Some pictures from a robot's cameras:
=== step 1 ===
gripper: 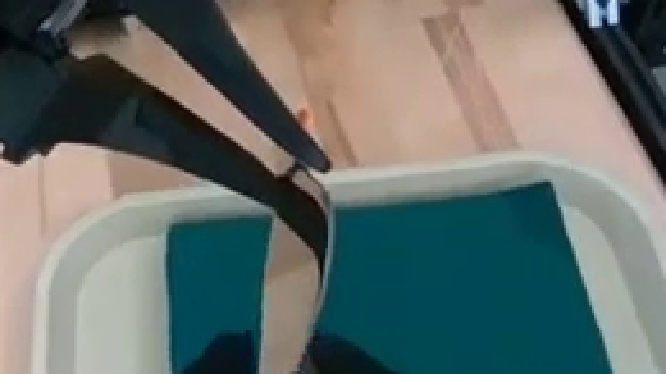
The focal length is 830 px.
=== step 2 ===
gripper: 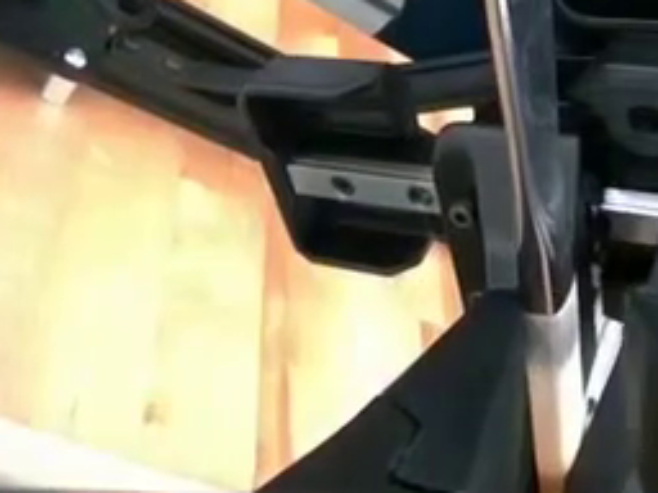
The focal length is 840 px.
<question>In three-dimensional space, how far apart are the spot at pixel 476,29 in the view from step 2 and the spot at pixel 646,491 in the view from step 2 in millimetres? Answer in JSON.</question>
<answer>{"estimate_mm": 1017}</answer>
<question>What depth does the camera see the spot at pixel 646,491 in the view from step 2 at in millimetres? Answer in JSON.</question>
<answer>{"estimate_mm": 88}</answer>
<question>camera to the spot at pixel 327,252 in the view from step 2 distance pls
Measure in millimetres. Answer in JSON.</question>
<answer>{"estimate_mm": 219}</answer>
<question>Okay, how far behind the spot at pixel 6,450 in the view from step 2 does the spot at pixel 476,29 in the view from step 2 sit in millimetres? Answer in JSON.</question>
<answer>{"estimate_mm": 765}</answer>
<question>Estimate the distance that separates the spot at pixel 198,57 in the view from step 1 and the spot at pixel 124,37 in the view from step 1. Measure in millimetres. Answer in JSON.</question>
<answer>{"estimate_mm": 432}</answer>
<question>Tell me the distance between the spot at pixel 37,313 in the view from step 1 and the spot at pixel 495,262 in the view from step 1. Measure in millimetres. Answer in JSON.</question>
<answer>{"estimate_mm": 266}</answer>
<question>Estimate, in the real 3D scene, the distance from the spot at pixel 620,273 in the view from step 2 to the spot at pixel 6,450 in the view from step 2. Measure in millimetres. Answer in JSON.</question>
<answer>{"estimate_mm": 204}</answer>
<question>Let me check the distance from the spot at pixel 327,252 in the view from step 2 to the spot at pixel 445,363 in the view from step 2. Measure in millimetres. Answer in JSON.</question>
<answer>{"estimate_mm": 139}</answer>
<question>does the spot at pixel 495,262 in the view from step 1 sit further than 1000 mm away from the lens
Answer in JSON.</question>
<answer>{"estimate": false}</answer>
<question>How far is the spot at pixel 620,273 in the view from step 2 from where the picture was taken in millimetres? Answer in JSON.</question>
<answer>{"estimate_mm": 157}</answer>
